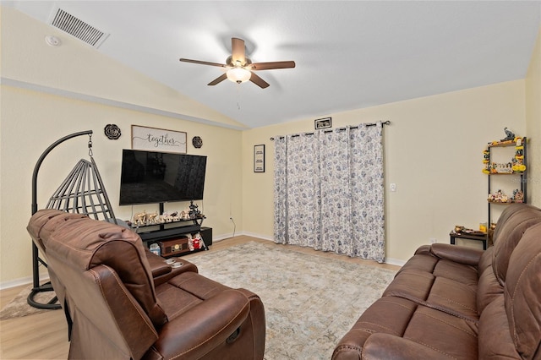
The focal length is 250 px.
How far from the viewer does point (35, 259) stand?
2777 millimetres

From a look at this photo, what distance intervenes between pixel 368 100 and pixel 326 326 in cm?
322

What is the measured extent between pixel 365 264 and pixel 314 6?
11.1ft

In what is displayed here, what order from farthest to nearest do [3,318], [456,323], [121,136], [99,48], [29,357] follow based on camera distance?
[121,136], [99,48], [3,318], [29,357], [456,323]

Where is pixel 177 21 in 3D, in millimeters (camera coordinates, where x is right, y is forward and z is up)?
(-994, 2689, 1702)

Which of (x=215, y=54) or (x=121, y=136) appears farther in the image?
(x=121, y=136)

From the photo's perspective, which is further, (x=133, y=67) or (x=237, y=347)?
(x=133, y=67)

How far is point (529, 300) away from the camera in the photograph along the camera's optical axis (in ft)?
2.75

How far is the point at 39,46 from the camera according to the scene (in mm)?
3127

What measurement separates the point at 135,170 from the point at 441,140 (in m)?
4.53

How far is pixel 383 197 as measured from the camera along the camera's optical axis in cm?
390

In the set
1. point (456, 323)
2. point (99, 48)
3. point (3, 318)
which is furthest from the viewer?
point (99, 48)

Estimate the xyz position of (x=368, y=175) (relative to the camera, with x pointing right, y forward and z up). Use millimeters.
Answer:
(1598, 4062, 75)

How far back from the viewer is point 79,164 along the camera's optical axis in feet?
9.77

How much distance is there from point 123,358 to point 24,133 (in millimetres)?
3623

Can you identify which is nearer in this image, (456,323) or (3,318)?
(456,323)

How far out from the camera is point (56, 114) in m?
3.45

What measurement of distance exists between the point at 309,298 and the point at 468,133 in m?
2.92

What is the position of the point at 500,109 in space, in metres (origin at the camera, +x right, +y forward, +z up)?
(2.81, 3.05, 0.86)

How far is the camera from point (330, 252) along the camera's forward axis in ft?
14.6

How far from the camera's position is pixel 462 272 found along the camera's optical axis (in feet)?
6.61

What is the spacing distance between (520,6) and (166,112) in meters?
4.50

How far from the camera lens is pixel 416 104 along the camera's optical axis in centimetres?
366
